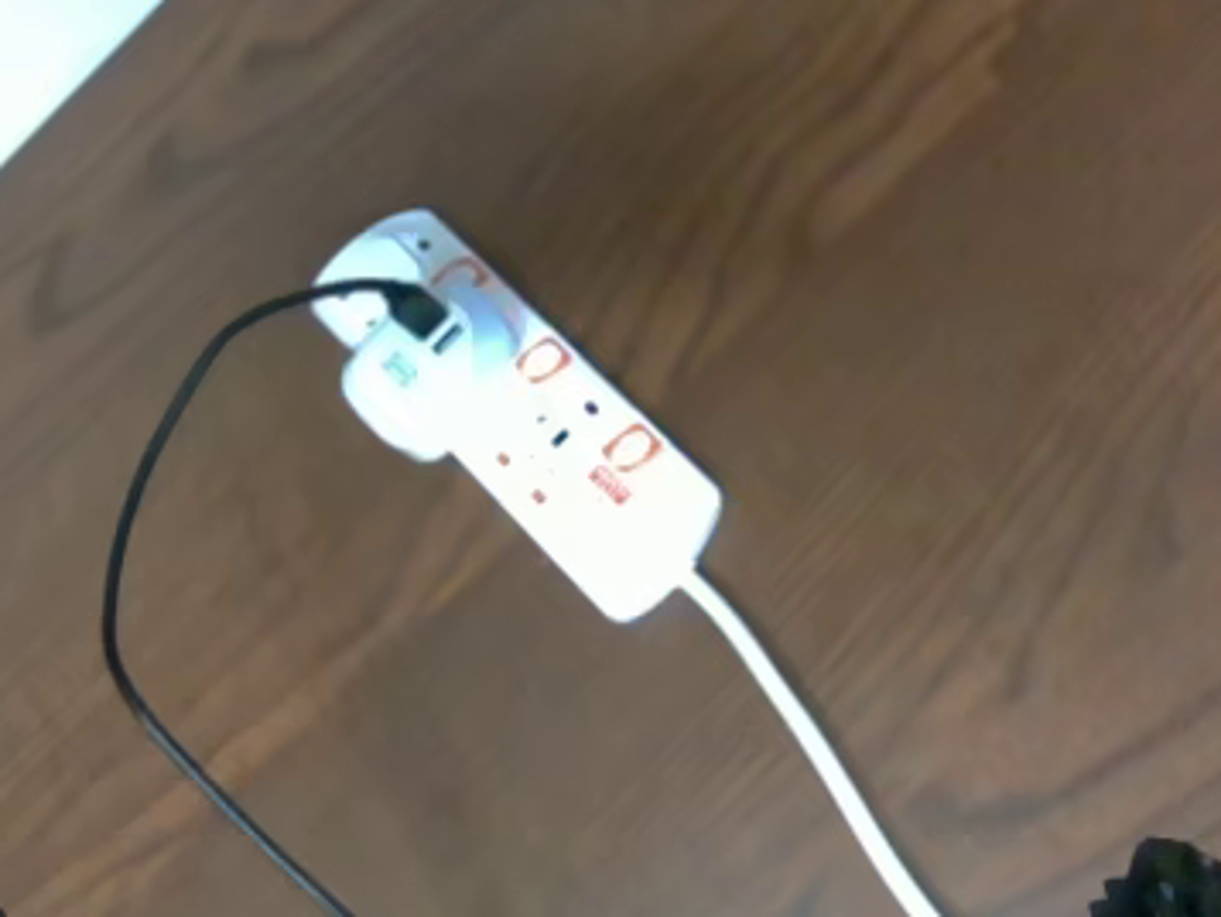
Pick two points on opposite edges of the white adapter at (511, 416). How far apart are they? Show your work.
True span ≈ 6.5 cm
Edge pixels: (467, 464), (576, 346)
Span in the image = √((576 − 467)² + (464 − 346)²) = 161 px
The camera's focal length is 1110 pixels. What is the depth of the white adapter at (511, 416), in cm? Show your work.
Distance = focal length × true span ÷ span in the image = 1110 × 6.5 ÷ 161 = 44.8 cm
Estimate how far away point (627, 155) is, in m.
0.484
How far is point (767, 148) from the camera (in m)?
0.466
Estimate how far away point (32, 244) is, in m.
0.568
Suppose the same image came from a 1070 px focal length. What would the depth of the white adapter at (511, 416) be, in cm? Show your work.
Distance = focal length × true span ÷ span in the image = 1070 × 6.5 ÷ 161 = 43.2 cm
